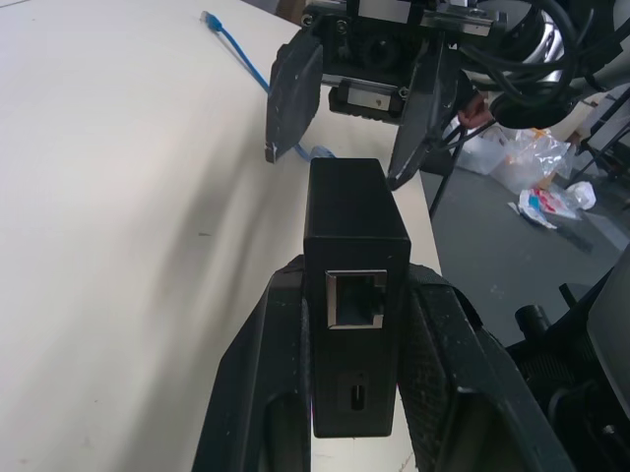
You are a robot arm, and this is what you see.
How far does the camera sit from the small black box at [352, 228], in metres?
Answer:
0.077
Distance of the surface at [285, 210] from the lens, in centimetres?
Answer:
27.6
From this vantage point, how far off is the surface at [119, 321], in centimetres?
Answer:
16.9
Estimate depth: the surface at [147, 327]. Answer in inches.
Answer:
6.8
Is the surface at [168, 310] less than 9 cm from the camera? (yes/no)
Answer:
No
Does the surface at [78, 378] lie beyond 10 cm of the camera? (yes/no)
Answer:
Yes
